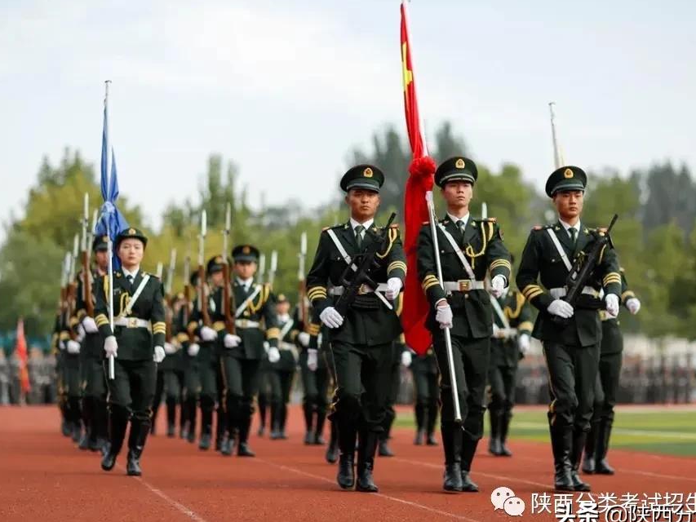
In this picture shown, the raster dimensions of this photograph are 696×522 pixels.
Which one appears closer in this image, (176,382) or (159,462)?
(159,462)

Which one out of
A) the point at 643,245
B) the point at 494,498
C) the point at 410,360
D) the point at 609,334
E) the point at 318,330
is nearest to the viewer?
the point at 494,498

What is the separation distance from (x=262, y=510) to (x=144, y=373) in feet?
14.1

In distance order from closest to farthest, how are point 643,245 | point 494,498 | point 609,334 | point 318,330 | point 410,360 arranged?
1. point 494,498
2. point 609,334
3. point 318,330
4. point 410,360
5. point 643,245

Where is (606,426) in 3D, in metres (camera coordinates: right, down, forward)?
(2.57, 1.65, 15.25)

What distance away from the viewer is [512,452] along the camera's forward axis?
19429mm

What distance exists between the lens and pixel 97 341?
57.7 feet

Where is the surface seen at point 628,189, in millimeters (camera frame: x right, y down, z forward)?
(12854, -3269, 70137)

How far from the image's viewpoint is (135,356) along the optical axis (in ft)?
49.9

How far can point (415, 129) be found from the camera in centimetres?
1382

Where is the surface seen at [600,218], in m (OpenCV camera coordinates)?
(11.37, -1.89, 68.87)

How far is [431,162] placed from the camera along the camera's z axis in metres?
13.3

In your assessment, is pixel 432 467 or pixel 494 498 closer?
pixel 494 498

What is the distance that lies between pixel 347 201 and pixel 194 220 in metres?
53.4

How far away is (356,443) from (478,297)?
2.01 metres

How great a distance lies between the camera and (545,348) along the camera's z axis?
43.1ft

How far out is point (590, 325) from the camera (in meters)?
13.1

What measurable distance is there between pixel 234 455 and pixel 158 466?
8.31 feet

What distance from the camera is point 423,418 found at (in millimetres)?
22389

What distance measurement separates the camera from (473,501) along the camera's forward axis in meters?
12.0

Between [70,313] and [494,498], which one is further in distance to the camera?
[70,313]

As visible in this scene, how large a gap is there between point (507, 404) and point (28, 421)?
1566 cm

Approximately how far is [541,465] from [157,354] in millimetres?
4445
